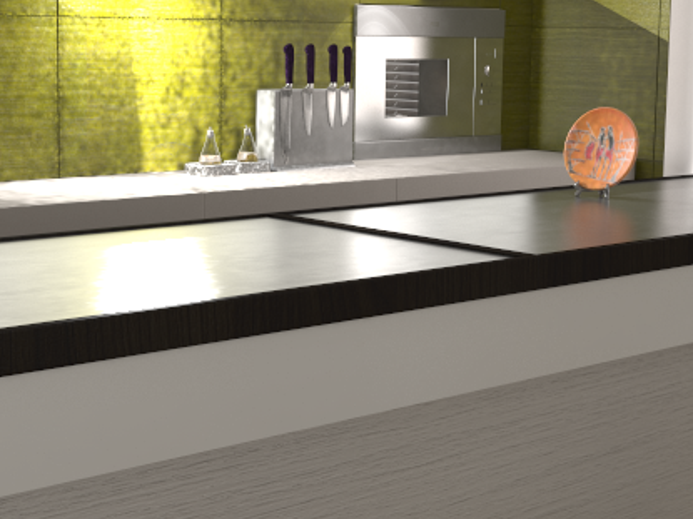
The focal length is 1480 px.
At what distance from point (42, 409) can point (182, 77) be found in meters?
2.39

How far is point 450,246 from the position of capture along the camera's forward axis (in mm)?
2420

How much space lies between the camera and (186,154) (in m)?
4.07

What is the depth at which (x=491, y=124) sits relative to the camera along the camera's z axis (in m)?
4.87

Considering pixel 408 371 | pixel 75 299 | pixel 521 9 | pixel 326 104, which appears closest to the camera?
pixel 75 299

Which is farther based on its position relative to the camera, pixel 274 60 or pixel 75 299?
pixel 274 60

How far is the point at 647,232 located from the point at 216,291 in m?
0.97

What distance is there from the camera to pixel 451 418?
253 cm

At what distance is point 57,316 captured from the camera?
1.79 meters

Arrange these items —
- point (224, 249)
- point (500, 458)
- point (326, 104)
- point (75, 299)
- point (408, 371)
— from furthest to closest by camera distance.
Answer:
point (326, 104)
point (500, 458)
point (224, 249)
point (408, 371)
point (75, 299)

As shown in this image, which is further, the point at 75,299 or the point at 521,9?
the point at 521,9

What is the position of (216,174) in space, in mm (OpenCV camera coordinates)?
(-346, -227, 3935)

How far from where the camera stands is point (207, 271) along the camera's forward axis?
7.02ft

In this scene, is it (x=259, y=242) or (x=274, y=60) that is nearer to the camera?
(x=259, y=242)

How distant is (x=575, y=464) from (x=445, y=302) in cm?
74

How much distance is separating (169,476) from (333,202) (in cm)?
177

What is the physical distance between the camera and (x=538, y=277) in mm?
2308

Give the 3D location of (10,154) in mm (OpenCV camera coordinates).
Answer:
(-839, -264, 3706)

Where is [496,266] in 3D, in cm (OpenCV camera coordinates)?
(23, 1, 224)

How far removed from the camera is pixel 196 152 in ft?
13.4

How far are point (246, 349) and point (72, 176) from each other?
6.61 feet

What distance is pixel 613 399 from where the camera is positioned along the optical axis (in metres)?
2.83

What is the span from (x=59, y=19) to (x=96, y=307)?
2.06 m
